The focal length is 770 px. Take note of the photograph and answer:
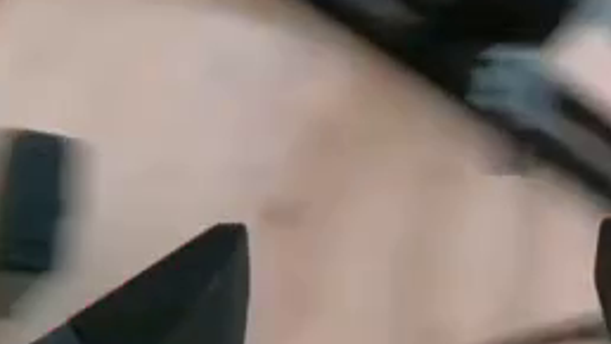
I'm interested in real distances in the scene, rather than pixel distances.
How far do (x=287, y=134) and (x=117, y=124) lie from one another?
10.7 cm

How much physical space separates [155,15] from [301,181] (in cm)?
13.3

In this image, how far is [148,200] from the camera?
41.7 cm

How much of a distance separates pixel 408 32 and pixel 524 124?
0.380ft

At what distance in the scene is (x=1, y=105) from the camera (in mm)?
394

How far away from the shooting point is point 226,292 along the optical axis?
96 millimetres

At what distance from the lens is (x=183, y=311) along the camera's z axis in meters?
0.080

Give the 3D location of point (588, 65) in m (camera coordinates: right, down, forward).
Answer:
(0.255, -0.096, 0.672)

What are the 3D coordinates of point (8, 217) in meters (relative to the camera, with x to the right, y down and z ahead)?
(-0.111, 0.016, 0.296)

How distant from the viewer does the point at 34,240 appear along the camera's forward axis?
29.6 cm

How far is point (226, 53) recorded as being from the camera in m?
0.476

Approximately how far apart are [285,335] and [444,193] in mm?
163

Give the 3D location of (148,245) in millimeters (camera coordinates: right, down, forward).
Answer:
(-82, 38, 409)

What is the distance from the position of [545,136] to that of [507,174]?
0.047 meters

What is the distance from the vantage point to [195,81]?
1.503 feet

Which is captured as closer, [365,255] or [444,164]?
[365,255]

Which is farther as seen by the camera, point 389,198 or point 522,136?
point 522,136

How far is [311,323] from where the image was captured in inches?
17.42

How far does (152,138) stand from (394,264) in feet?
0.556

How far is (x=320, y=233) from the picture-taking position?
1.528 ft
